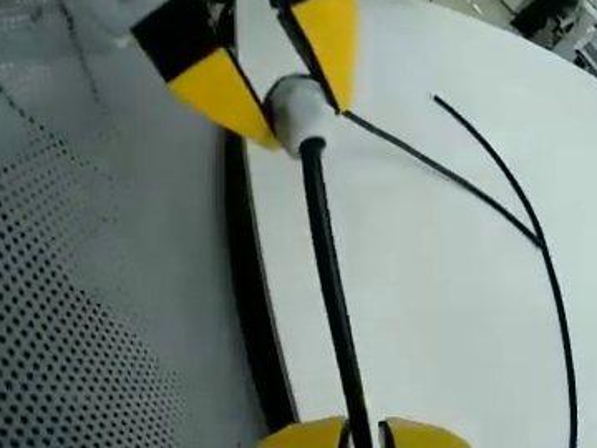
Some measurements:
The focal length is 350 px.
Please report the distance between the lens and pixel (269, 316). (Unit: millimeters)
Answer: 229
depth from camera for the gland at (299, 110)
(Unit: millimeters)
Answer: 107
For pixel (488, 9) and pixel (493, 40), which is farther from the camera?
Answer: pixel (488, 9)
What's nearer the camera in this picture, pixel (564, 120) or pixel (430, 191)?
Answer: pixel (430, 191)
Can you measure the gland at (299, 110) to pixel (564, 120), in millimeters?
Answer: 611
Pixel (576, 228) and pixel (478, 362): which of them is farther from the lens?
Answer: pixel (576, 228)
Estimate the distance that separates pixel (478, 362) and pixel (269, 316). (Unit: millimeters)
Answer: 168
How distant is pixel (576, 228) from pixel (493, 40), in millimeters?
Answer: 419
